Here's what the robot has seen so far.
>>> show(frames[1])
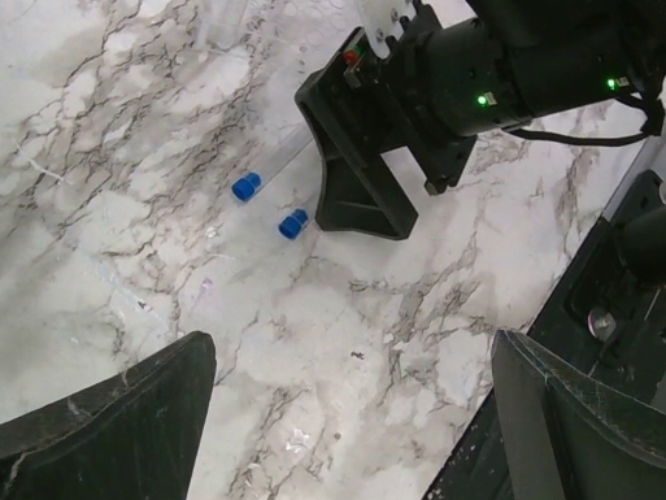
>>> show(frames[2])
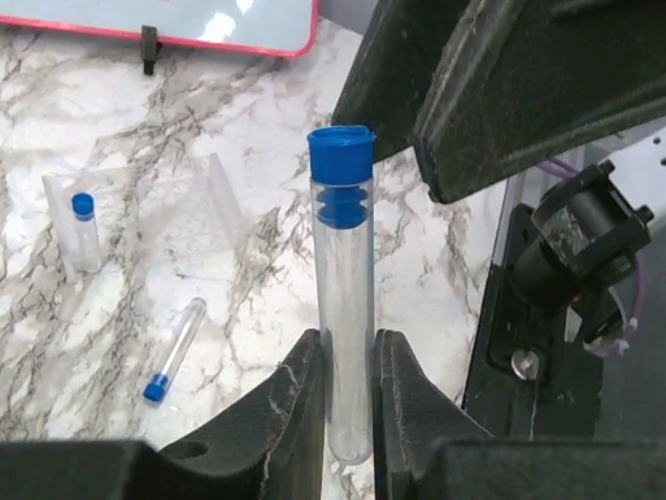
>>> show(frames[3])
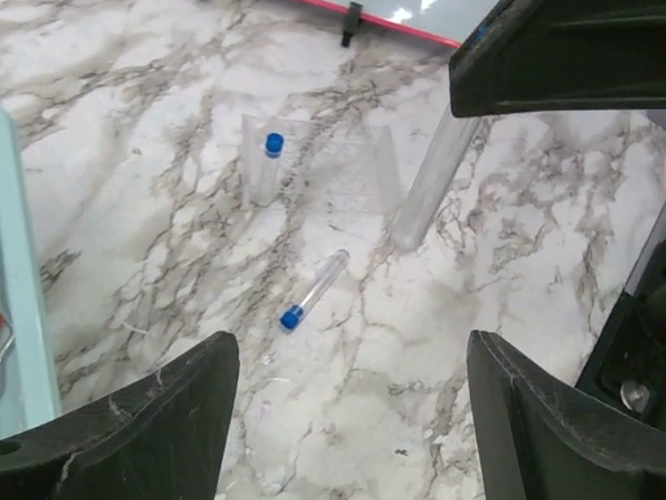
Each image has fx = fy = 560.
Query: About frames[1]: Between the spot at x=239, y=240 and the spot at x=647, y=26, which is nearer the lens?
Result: spot at x=647, y=26
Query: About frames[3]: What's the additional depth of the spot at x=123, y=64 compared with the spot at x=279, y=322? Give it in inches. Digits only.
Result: 3.7
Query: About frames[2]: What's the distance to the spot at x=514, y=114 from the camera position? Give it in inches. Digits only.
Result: 3.8
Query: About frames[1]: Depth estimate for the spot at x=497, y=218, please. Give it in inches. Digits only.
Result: 17.7
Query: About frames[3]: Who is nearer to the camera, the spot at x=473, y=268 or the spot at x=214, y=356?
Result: spot at x=214, y=356
